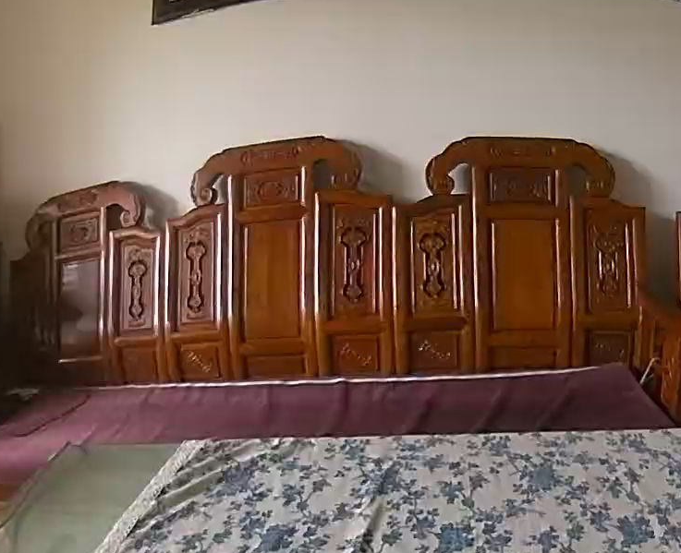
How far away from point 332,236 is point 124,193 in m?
0.728

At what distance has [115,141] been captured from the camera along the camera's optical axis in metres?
1.790

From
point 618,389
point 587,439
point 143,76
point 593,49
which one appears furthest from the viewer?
point 143,76

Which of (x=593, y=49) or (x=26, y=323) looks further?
(x=26, y=323)

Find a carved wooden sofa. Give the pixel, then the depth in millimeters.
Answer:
(399, 285), 1568 millimeters

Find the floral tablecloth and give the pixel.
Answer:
(584,544)

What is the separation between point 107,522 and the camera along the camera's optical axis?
747mm

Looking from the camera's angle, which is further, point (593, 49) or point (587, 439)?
point (593, 49)

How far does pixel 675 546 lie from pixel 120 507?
793 mm

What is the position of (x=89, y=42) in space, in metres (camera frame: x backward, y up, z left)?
(-1.765, 0.868, 0.921)

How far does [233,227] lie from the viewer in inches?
66.41

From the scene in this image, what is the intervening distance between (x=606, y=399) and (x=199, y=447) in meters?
0.929

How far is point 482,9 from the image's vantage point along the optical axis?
1.510 m

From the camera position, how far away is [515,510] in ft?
2.173

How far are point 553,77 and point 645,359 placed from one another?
0.850m

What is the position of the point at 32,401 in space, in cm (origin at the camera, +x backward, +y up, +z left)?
(-167.4, -32.3, 104.5)

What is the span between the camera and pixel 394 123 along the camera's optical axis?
5.286 feet

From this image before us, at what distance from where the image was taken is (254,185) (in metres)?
1.674

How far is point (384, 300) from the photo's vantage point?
5.167 ft
